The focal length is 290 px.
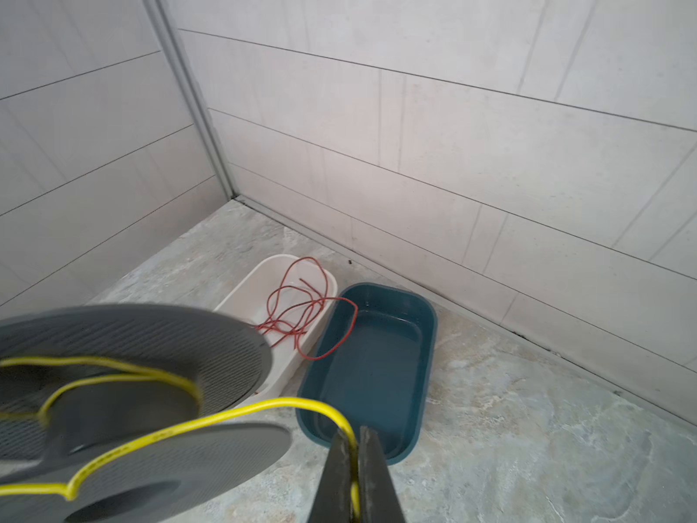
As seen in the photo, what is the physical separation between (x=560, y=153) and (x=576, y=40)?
98mm

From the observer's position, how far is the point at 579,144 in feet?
1.029

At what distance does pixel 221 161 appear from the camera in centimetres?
77.9

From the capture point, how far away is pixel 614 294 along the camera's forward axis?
375mm

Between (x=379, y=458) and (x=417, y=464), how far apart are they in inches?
14.72

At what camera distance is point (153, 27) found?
59.5cm

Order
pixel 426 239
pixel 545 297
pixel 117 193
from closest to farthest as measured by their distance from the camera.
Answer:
1. pixel 545 297
2. pixel 426 239
3. pixel 117 193

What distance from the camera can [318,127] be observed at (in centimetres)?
53.0

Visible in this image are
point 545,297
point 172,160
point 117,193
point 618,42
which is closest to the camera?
point 618,42

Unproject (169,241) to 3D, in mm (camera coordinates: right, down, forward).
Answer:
(-449, -44, 761)

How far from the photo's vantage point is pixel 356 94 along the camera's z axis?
0.447m

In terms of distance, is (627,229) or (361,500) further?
(627,229)

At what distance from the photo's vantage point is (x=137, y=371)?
0.586 ft

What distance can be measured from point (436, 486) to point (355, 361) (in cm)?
19.4

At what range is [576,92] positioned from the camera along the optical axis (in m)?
0.293

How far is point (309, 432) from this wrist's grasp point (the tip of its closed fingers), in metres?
0.309

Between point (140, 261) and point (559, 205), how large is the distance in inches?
33.20

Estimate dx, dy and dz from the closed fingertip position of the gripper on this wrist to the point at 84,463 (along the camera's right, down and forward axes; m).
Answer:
(-0.101, 0.014, 0.018)

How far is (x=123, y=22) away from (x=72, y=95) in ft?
0.498

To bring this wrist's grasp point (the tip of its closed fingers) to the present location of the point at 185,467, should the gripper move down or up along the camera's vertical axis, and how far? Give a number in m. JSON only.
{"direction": "down", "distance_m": 0.038}

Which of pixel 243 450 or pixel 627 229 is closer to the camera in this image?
pixel 243 450

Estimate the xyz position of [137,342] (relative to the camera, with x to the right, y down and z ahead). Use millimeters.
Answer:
(-118, 43, 166)

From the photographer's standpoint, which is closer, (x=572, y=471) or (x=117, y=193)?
(x=572, y=471)

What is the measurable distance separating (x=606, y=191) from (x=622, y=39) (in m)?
0.132

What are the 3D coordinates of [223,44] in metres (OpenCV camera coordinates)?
(-0.219, -0.356, 0.552)

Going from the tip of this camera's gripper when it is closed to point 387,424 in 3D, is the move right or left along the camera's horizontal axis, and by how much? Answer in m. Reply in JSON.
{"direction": "right", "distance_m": 0.054}

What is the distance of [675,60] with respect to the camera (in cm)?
24.4
